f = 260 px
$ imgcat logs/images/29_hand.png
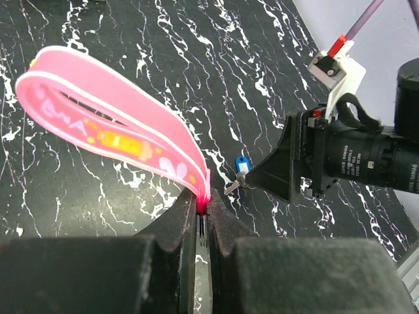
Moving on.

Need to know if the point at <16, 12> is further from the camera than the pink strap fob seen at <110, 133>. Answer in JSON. {"estimate": true}
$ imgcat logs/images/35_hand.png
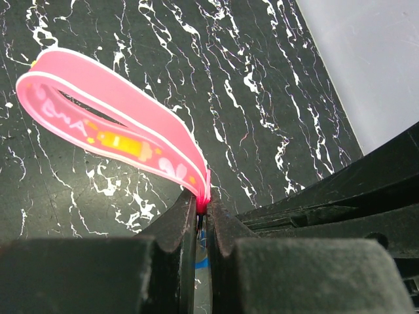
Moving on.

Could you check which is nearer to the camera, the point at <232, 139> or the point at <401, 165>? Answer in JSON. {"estimate": "point at <401, 165>"}
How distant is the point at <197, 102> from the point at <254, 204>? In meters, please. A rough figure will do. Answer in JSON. {"estimate_m": 0.19}
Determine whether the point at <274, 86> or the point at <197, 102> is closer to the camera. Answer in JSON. {"estimate": "point at <197, 102>"}
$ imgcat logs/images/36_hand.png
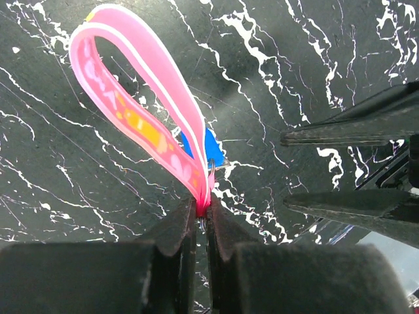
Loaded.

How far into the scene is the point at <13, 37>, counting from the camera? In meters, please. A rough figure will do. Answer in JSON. {"estimate_m": 0.19}
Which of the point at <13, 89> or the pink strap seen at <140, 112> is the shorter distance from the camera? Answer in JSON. {"estimate": "pink strap seen at <140, 112>"}
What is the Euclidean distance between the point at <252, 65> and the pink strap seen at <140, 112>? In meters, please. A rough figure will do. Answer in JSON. {"estimate_m": 0.20}
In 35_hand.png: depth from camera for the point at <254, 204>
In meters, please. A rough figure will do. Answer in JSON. {"estimate_m": 0.41}
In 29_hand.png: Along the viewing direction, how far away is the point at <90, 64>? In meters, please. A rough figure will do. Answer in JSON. {"estimate_m": 0.09}
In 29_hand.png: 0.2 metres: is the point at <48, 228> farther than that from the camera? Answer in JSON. {"estimate": true}
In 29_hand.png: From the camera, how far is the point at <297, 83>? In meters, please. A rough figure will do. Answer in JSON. {"estimate_m": 0.55}
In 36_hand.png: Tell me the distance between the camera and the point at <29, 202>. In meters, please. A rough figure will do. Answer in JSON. {"estimate_m": 0.25}
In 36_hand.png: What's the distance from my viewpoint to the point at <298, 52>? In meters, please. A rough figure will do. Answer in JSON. {"estimate_m": 0.27}
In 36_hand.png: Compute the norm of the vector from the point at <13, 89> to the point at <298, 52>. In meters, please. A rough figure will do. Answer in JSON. {"estimate_m": 0.27}
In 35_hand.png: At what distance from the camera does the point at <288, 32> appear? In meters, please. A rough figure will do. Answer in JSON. {"estimate_m": 0.55}
